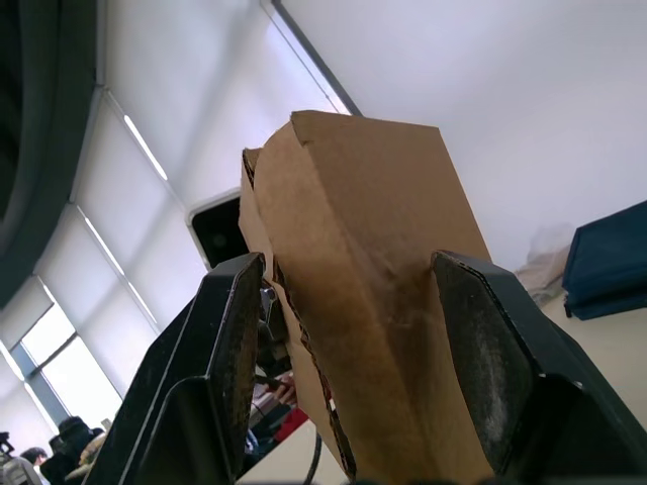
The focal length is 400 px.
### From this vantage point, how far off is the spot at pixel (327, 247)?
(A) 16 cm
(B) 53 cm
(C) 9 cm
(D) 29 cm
(C)

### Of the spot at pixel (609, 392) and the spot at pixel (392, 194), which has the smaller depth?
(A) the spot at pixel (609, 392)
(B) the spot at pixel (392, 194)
(A)

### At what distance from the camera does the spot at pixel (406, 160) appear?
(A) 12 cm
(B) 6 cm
(A)

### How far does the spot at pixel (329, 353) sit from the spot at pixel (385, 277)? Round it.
2 cm

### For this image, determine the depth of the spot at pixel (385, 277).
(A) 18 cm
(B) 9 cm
(B)

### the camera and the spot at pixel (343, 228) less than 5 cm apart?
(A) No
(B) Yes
(A)

